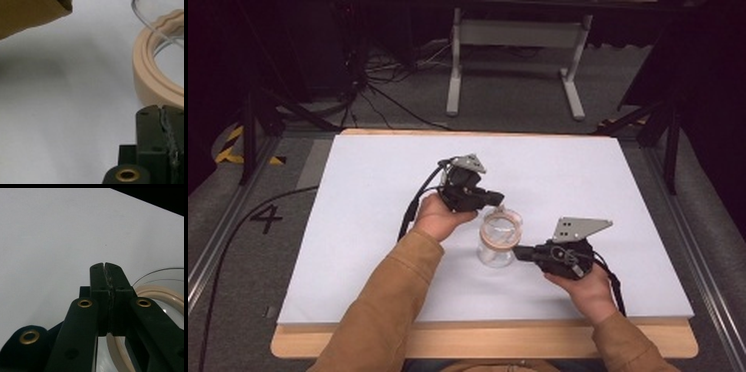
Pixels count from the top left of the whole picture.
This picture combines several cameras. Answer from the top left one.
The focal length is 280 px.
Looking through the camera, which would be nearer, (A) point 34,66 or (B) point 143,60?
(B) point 143,60

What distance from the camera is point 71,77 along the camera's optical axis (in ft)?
0.880

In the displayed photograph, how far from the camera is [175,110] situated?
9.2 centimetres

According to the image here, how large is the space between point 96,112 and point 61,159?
4.9 cm

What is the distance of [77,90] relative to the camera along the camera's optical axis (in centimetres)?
25.5

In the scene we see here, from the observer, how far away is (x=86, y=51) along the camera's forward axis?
29.4 cm

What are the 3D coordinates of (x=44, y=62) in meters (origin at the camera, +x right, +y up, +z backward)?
(-0.045, 0.028, -0.292)

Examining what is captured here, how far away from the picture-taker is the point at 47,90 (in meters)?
0.262

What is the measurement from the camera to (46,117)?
0.239m

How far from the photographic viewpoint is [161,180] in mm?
72

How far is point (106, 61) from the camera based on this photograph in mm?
275

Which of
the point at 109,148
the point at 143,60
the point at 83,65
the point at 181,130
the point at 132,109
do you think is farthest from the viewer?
the point at 83,65

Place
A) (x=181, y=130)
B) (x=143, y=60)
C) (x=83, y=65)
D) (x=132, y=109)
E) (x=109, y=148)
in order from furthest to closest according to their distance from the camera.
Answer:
(x=83, y=65), (x=132, y=109), (x=109, y=148), (x=143, y=60), (x=181, y=130)

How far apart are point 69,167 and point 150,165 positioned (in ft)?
0.441

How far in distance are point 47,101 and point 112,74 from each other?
0.062 metres

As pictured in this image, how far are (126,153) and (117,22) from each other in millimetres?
254

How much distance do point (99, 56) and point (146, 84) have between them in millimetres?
191

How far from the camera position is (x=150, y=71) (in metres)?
0.106

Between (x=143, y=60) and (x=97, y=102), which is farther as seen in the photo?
(x=97, y=102)

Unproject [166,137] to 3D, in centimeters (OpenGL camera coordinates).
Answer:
(2.2, -1.4, -8.1)

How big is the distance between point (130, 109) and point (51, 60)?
0.352ft

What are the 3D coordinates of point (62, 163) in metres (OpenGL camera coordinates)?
(-0.020, -0.051, -0.203)
